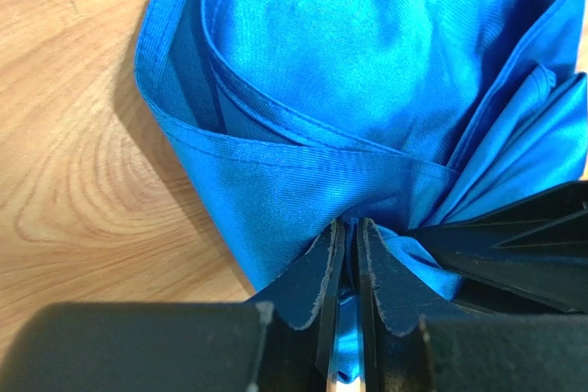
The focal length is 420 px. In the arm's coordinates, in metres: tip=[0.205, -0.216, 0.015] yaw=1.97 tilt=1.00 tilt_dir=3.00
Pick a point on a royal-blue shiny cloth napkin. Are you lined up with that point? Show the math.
Royal-blue shiny cloth napkin: at (362, 89)
Spot straight below the gripper: (331, 224)
Offset right in the picture ≈ 0.012 m
Offset up in the picture ≈ 0.051 m
Picture right, in the arm's axes = (cos(yaw), sin(yaw)) = (cos(1.97), sin(1.97)) = (-0.389, 0.921)
Picture up, in the arm's axes = (-sin(yaw), cos(yaw)) = (-0.921, -0.389)
Move = offset right · picture right + offset up · picture up = 0.012 · (-0.389, 0.921) + 0.051 · (-0.921, -0.389) = (-0.052, -0.009) m
Target = tip + move = (0.205, -0.216) + (-0.052, -0.009) = (0.153, -0.225) m
Length of the move = √((-0.052)² + (-0.009)²) = 0.053 m
Lined up (within 0.02 m)? 0.053 ≥ 0.02, so no
